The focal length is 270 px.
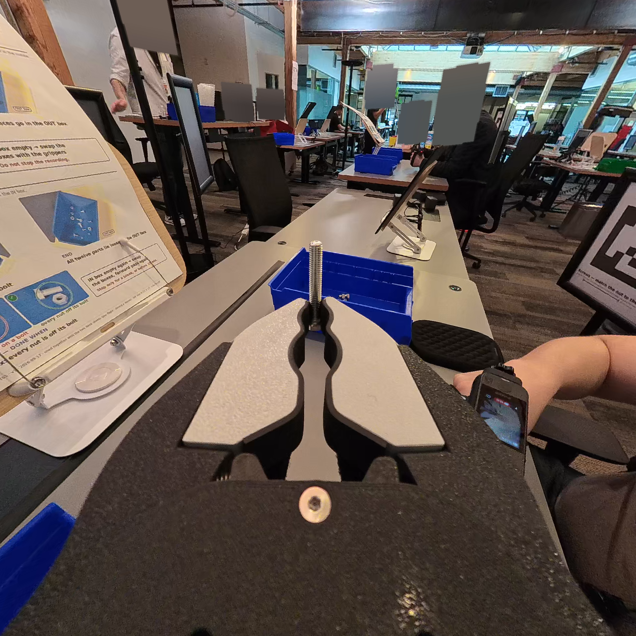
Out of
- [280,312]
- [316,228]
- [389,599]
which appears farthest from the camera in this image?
[316,228]

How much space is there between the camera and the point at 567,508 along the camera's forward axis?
1.315 feet

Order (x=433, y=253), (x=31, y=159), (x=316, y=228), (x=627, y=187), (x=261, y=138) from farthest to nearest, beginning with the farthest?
(x=261, y=138) → (x=316, y=228) → (x=433, y=253) → (x=627, y=187) → (x=31, y=159)

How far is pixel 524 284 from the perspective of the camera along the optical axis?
232.4 centimetres

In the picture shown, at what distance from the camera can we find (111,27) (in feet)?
12.664

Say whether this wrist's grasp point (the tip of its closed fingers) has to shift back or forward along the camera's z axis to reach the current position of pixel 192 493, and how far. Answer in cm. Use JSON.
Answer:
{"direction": "back", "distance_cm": 9.4}

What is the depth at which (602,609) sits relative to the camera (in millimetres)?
304

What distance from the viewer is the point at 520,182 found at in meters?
3.804

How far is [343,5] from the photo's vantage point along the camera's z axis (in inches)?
182.32

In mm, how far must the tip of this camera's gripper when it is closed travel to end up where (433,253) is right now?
1039

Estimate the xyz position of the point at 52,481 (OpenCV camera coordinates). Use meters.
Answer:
(-0.322, 0.198, 0.323)

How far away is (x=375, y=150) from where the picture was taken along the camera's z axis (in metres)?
2.271

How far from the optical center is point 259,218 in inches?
57.83

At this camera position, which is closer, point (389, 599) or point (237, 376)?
point (389, 599)

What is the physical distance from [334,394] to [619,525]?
1.641 ft

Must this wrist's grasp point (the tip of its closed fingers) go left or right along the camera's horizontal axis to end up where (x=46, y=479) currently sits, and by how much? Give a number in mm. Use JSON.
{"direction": "left", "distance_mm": 330}

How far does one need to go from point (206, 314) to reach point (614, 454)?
87.8 centimetres

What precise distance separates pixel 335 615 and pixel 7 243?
16.28 inches

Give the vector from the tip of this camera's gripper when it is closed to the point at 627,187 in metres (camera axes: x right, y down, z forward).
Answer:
(0.707, -0.290, 0.465)

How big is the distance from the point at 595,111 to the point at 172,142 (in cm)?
728.6

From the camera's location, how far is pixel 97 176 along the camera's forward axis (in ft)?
1.160

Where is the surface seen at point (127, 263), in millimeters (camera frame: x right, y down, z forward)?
(-271, -77, 379)

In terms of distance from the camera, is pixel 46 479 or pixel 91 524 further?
pixel 46 479

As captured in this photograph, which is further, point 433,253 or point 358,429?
point 433,253

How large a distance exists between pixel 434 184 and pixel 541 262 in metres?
1.845

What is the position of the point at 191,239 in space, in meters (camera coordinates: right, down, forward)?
(-1.256, -0.779, 2.652)
